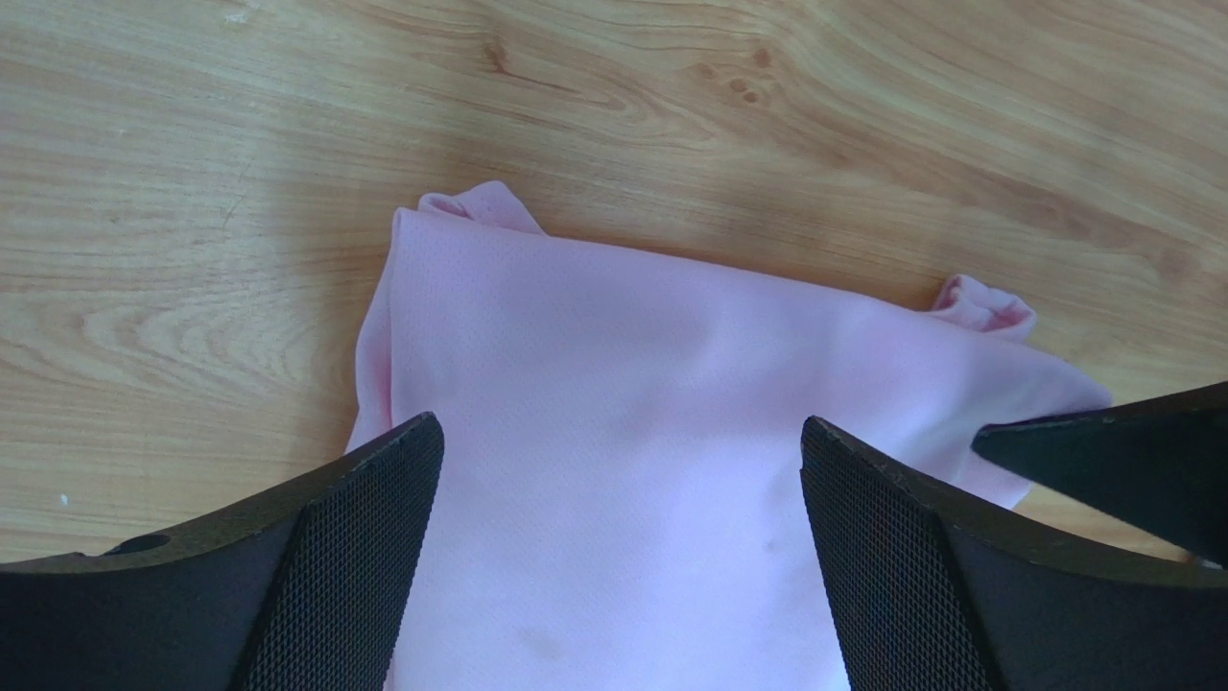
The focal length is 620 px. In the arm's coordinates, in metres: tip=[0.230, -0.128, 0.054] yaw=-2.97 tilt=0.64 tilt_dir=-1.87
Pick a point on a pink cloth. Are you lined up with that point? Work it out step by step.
Pink cloth: at (620, 370)
Where the gripper would land if lowered straight down: (588, 390)
Gap right in the picture ≈ 0.009 m
Gap up in the picture ≈ 0.005 m
Picture right, in the arm's axes = (cos(yaw), sin(yaw)) = (cos(-2.97), sin(-2.97)) = (-0.985, -0.171)
Picture up, in the arm's axes = (-sin(yaw), cos(yaw)) = (0.171, -0.985)
Move = gap right * picture right + gap up * picture up = 0.009 * (-0.985, -0.171) + 0.005 * (0.171, -0.985) = (-0.008, -0.006) m
New position = tip + move = (0.230, -0.128) + (-0.008, -0.006) = (0.222, -0.134) m
Length of the move = sqrt((-0.008)^2 + (-0.006)^2) = 0.010 m
Lined up (within 0.02 m)? 0.010 < 0.02, so yes
